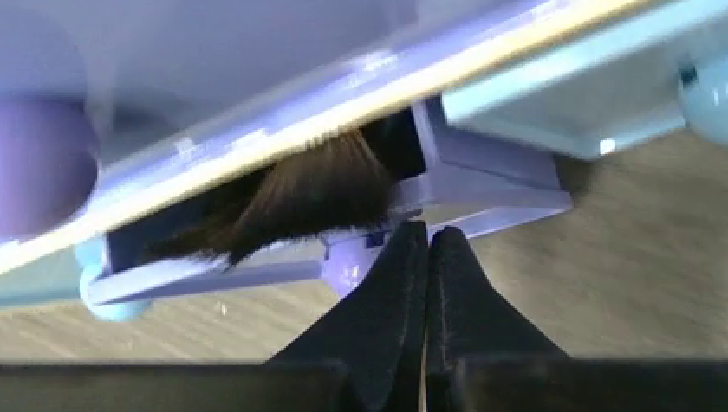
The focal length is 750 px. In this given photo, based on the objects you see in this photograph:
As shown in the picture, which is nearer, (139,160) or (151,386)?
(151,386)

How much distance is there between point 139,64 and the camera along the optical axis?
0.319 ft

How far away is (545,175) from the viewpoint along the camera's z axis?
0.537ft

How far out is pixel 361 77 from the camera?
0.348 feet

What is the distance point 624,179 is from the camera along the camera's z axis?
0.169 meters

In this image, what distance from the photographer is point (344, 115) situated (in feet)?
0.355

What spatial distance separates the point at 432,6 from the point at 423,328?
0.041m

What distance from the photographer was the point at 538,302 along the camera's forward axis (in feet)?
0.591

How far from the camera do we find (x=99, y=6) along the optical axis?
0.276ft

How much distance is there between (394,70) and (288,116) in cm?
1.8

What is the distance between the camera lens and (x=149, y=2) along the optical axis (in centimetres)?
8.5

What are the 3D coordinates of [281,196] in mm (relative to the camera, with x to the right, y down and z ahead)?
(-13, -2, 128)

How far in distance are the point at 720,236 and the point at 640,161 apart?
2.4 centimetres

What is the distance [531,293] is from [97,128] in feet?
0.360

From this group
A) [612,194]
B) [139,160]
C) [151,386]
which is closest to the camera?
[151,386]

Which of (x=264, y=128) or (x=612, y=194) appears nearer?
(x=264, y=128)

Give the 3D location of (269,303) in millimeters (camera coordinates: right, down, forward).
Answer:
(-27, 28, 224)

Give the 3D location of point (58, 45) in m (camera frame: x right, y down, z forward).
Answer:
(-0.035, -0.019, 0.090)

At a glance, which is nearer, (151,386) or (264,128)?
(151,386)

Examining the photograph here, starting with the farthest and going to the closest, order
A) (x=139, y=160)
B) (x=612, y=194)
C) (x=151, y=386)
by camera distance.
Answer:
(x=612, y=194) → (x=139, y=160) → (x=151, y=386)

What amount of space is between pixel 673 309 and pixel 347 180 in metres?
0.084

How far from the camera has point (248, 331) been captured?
22.7 cm

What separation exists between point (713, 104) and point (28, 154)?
0.334ft
